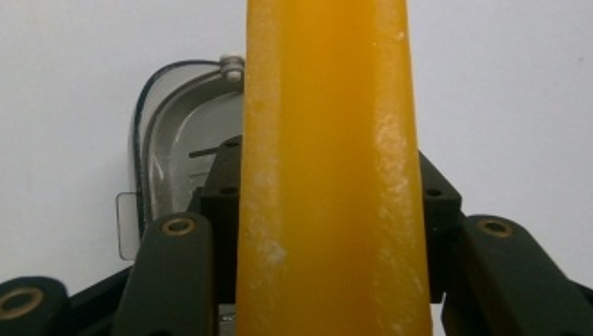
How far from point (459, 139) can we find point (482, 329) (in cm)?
16.5

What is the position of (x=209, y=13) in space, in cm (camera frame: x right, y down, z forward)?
(-4.7, -8.4, 21.2)

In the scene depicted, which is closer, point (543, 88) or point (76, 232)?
point (76, 232)

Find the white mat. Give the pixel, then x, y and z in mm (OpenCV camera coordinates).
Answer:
(538, 96), at (144, -43, 234)

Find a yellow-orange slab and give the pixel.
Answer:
[331, 184]

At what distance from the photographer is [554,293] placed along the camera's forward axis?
0.061m

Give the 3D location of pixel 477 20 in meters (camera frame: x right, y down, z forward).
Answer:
(0.110, -0.090, 0.241)

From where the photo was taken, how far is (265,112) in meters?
0.077

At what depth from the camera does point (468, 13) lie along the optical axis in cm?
24.2

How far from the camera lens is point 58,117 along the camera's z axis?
183 millimetres

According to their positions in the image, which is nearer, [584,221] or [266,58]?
[266,58]

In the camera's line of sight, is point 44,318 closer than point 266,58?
Yes

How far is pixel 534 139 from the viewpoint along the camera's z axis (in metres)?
0.226

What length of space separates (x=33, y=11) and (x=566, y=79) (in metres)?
0.303

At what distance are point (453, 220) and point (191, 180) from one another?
10.7 cm

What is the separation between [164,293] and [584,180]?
24.7cm

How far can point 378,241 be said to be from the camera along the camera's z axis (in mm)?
70

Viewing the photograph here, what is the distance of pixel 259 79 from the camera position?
0.078 meters

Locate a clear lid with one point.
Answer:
(178, 150)

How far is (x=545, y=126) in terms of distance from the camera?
0.229 metres
